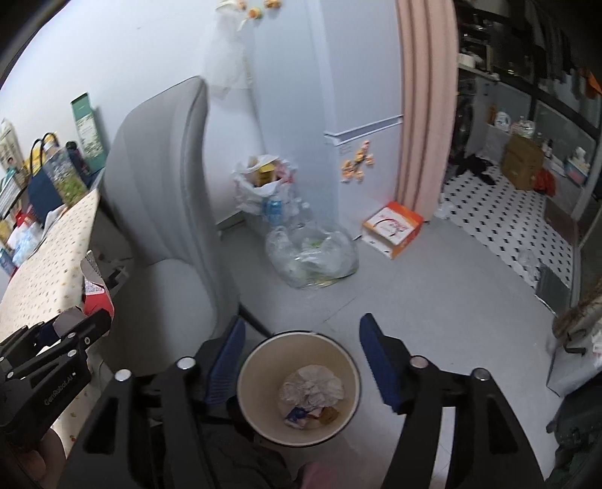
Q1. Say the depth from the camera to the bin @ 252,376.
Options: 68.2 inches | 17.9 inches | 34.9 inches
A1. 17.9 inches

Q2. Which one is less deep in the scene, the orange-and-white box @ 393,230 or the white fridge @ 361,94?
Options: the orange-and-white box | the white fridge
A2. the white fridge

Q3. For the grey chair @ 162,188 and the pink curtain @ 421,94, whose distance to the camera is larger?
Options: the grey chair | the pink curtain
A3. the pink curtain

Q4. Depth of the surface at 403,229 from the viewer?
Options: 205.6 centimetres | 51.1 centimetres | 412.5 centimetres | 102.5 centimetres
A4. 102.5 centimetres

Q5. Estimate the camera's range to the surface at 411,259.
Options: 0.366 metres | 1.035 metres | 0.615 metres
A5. 1.035 metres

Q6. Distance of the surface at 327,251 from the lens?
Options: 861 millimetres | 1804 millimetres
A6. 861 millimetres

